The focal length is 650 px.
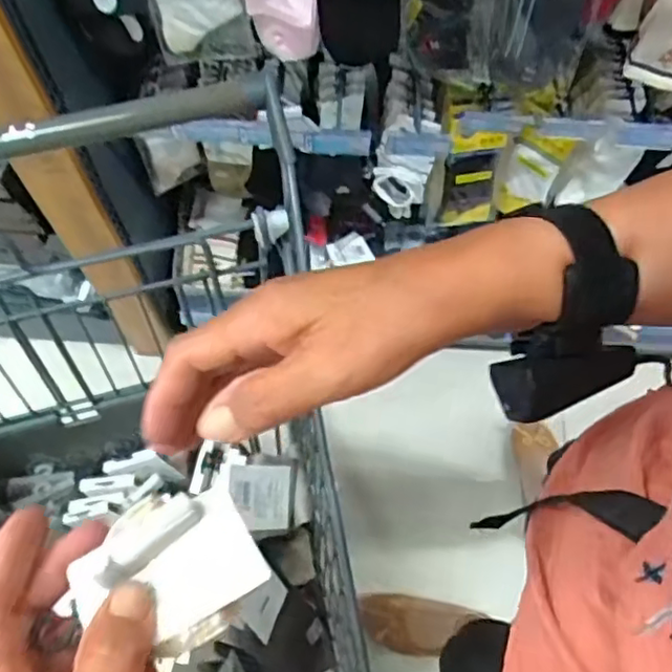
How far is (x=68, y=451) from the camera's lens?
0.704 m

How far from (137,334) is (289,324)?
1138mm

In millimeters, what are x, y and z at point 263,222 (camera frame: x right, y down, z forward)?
(-62, -97, 549)

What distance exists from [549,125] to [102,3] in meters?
0.573

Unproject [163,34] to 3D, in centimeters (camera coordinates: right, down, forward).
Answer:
(-19.7, -34.3, 72.0)

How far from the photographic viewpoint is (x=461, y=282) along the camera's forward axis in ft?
0.913

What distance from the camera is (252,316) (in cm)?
27.8

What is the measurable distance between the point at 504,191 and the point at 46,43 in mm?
724

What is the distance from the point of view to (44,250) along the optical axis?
106.3 centimetres

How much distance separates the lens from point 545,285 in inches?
11.10

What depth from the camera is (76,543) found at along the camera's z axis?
28.7cm

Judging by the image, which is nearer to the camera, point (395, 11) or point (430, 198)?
point (395, 11)

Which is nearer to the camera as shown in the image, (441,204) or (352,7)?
(352,7)

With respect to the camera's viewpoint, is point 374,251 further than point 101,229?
Yes

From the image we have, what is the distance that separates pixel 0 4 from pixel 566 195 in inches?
34.22

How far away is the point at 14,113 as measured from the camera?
0.676m

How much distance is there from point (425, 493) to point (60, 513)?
2.446ft

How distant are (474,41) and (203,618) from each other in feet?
2.357

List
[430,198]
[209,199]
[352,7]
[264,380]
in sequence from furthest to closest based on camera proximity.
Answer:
[209,199] → [430,198] → [352,7] → [264,380]

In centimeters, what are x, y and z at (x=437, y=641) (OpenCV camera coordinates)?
(17.8, 53.4, 115.5)

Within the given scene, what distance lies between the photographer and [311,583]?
0.808 metres

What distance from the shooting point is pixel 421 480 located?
127.2 cm

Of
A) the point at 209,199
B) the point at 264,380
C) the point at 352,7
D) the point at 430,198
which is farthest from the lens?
the point at 209,199
